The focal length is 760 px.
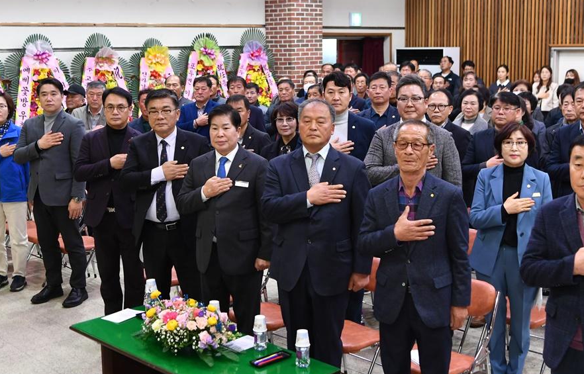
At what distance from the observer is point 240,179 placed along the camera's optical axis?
433 centimetres

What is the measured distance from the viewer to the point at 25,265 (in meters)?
6.66

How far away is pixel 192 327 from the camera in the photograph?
12.4 ft

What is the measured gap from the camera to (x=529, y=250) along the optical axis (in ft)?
10.5

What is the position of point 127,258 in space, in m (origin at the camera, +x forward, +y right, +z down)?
(5.25, -1.14, 0.50)

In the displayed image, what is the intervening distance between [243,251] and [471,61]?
10069 millimetres

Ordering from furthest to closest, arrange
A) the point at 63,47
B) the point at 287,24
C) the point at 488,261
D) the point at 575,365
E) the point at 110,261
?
the point at 287,24 > the point at 63,47 > the point at 110,261 > the point at 488,261 > the point at 575,365

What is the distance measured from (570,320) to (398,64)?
39.8ft

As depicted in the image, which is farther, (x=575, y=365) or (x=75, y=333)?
(x=75, y=333)

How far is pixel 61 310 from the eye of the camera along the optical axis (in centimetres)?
609

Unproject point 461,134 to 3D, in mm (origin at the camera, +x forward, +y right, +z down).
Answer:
(5800, 1291, -399)

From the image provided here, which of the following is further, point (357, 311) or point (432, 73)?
point (432, 73)

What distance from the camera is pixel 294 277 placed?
3.95 m

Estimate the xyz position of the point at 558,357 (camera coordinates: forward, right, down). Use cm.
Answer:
(307, 106, 67)

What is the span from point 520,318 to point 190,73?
7.94m

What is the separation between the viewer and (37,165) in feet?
19.5

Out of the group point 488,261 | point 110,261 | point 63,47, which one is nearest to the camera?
point 488,261

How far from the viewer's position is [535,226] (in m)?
3.18

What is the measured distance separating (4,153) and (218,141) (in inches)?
104

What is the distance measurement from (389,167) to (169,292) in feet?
5.39

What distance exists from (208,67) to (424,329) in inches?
342

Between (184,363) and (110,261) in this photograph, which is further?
(110,261)

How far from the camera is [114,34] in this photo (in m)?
10.9
